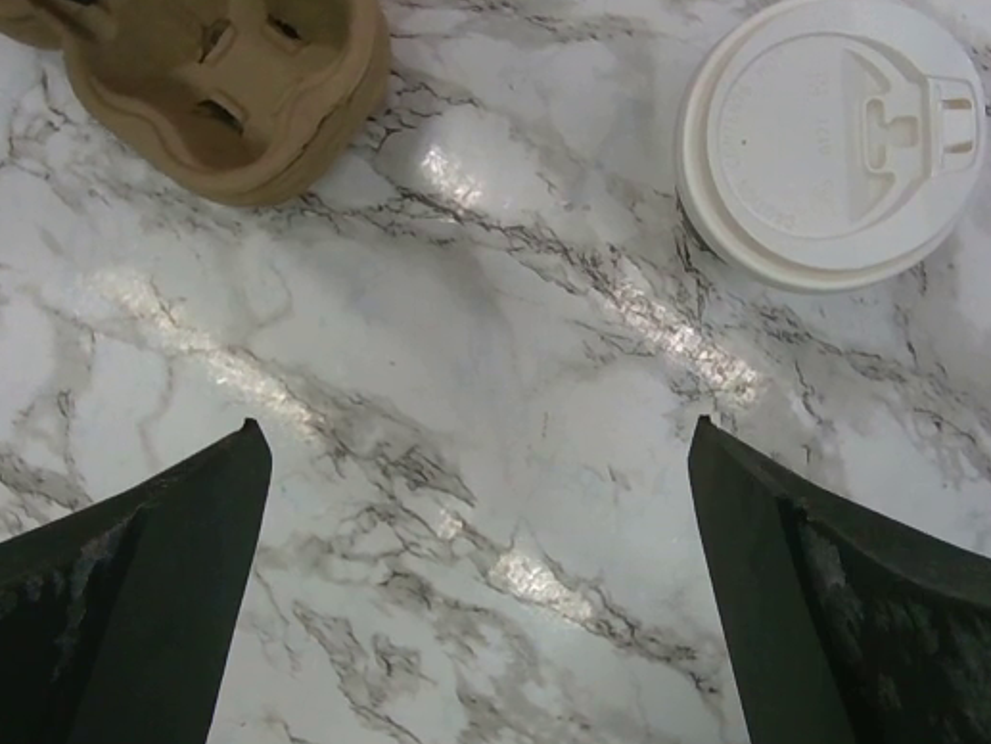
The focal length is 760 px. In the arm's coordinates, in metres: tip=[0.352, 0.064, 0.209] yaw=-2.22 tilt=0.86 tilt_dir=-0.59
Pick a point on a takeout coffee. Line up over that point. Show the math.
Takeout coffee: pixel (832, 139)
Spot straight below the gripper: (526, 383)
Gap right in the picture ≈ 0.096 m
Gap up in the picture ≈ 0.078 m
Picture right, in the arm's axes = (cos(yaw), sin(yaw)) = (cos(-2.22), sin(-2.22)) = (-0.605, -0.797)
Picture up, in the arm's axes = (-sin(yaw), cos(yaw)) = (0.797, -0.605)
Move = gap right × picture right + gap up × picture up = 0.096 × (-0.605, -0.797) + 0.078 × (0.797, -0.605) = (0.004, -0.124) m
Target = tip + move = (0.352, 0.064) + (0.004, -0.124) = (0.356, -0.060) m
Length of the move = √(0.004² + (-0.124)²) = 0.124 m
Lined up to begin with (within 0.02 m)? 0.124 ≥ 0.02, so no
